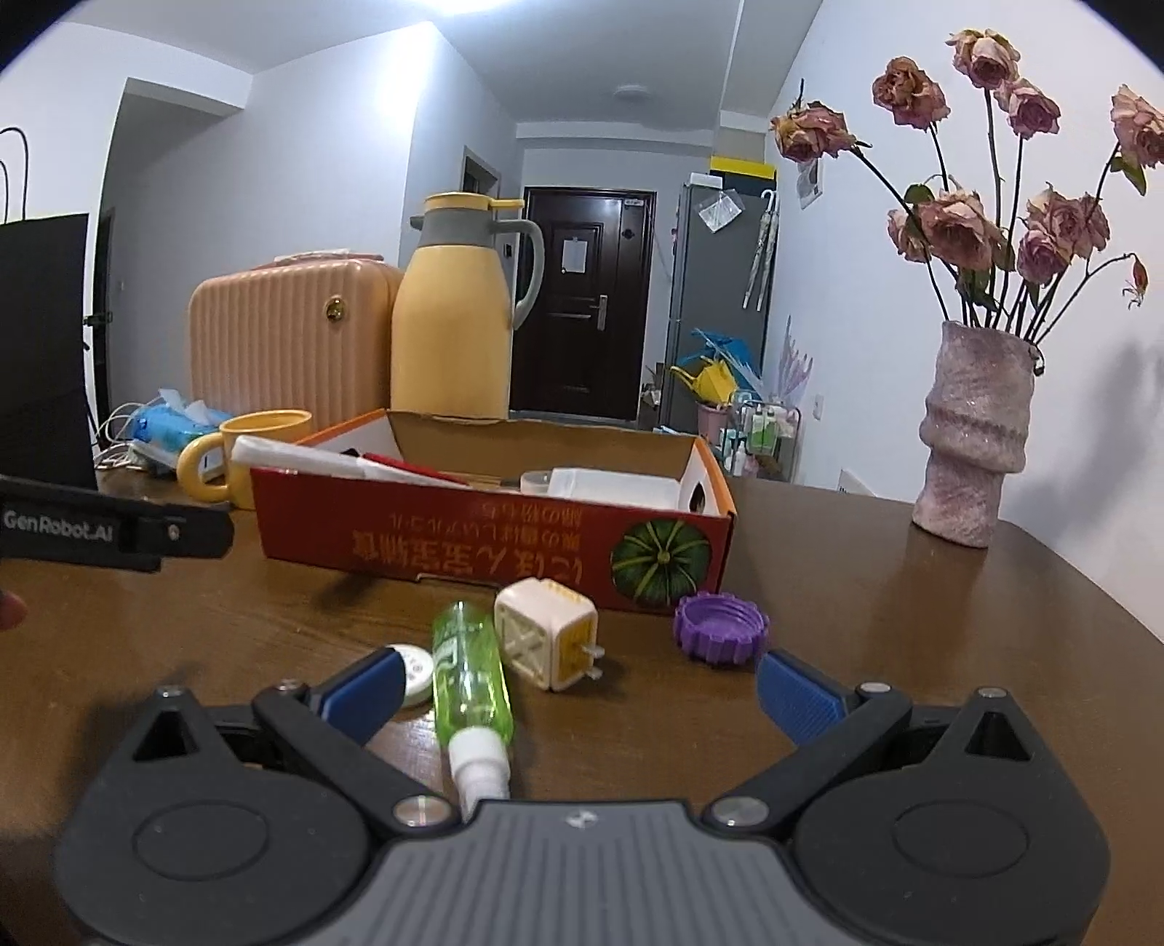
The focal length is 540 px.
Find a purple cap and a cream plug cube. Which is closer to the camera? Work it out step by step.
Purple cap: at (721, 628), depth: about 29.2 cm
Cream plug cube: at (546, 634), depth: about 24.2 cm
Compare the depths: 24.2 < 29.2
Answer: cream plug cube
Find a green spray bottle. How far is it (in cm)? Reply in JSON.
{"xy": [470, 674], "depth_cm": 21.7}
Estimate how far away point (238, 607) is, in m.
0.290
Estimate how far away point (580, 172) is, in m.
4.056
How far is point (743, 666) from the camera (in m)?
0.286
